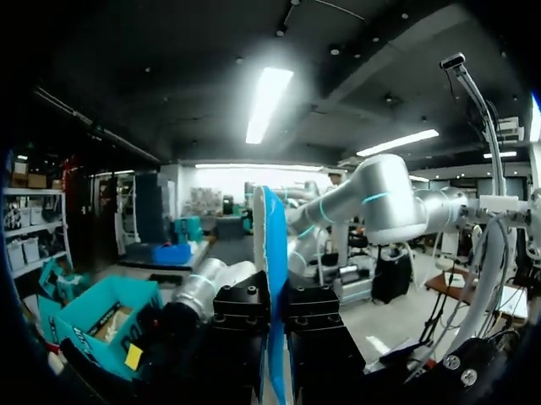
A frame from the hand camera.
Question: Does the surface at column 273, row 86 lie farther from the camera than the surface at column 395, row 322? (yes/no)
Answer: Yes.

Question: distance from camera to the surface at column 295, row 95?
Answer: Roughly 9 ft.

Question: Camera-wise, the surface at column 244, row 245 or the surface at column 143, row 115, which is closer?
Answer: The surface at column 244, row 245 is nearer.

Question: What's the distance from my viewpoint to the surface at column 286, row 81?
Answer: 5 ft or so.

Question: Estimate how far from the lens the surface at column 148, row 123 is.
Answer: The surface at column 148, row 123 sits about 11 ft away.

